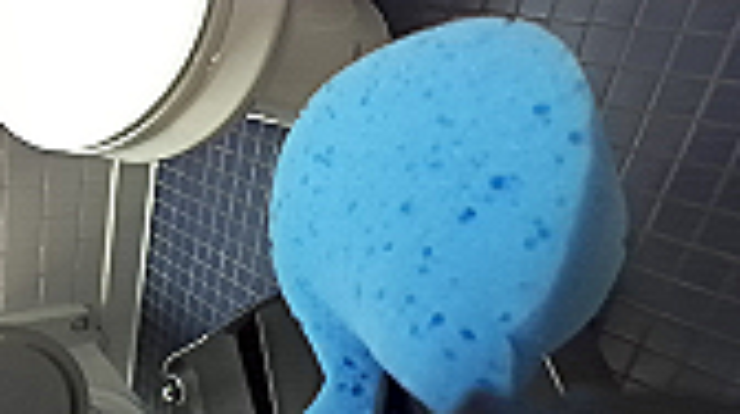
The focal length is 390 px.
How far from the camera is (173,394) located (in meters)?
0.652

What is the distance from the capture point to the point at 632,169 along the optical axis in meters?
0.527

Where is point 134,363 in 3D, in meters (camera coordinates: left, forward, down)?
(0.747, 1.269, 0.508)

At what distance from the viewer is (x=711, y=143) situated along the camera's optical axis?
48.3 cm

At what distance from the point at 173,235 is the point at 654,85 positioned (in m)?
1.115

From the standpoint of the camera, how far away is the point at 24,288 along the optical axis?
3.053ft

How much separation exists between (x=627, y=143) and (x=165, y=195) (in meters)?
1.086

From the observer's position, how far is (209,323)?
104.6 centimetres

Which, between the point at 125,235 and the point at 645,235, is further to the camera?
the point at 125,235

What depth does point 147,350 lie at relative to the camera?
1.225 meters

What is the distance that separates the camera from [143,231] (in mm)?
1154

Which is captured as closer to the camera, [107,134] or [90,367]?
[107,134]

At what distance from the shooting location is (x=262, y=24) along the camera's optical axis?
1.097ft

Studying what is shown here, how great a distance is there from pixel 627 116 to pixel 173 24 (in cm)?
56.2

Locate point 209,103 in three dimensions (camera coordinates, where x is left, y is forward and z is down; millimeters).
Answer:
(147, 376, -105)

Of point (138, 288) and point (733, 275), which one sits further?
point (138, 288)

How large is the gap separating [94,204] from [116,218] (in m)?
0.072
